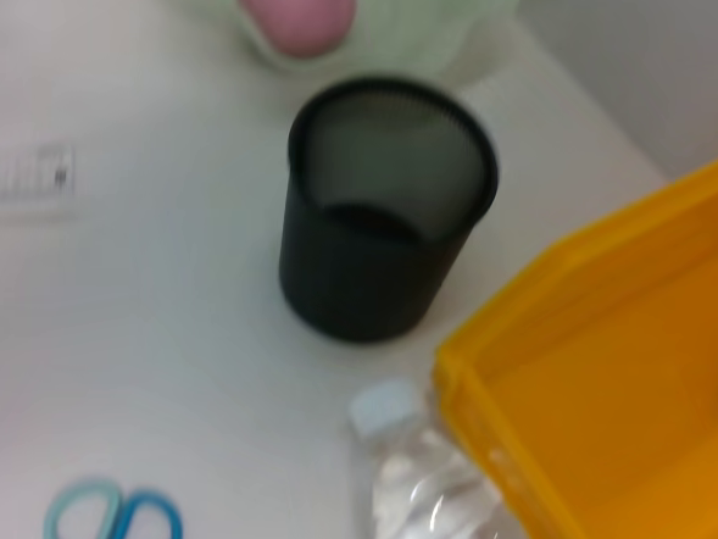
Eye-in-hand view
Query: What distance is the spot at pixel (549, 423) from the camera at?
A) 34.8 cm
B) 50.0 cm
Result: A)
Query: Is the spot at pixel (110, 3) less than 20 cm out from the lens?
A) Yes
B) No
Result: B)
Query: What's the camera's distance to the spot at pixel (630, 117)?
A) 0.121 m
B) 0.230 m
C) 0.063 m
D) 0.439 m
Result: D)
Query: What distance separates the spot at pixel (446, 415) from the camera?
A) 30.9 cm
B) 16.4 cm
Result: A)
